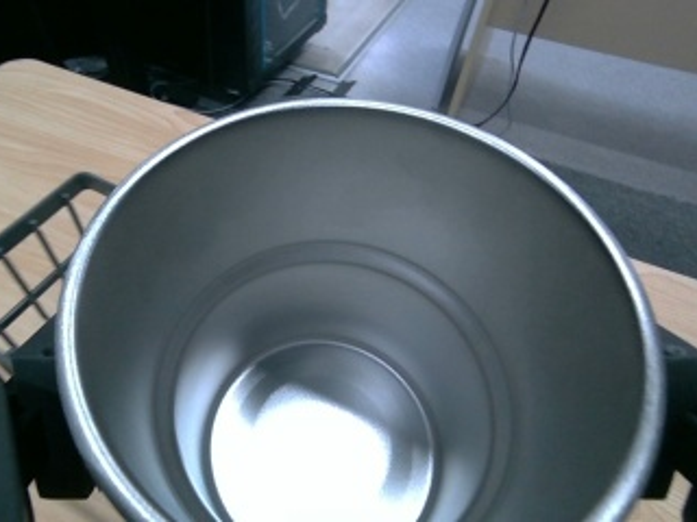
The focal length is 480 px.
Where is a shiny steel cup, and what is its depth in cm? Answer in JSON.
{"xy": [358, 351], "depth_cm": 10.8}
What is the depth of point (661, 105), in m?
1.697
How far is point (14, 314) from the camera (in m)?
0.225
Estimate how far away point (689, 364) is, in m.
0.065
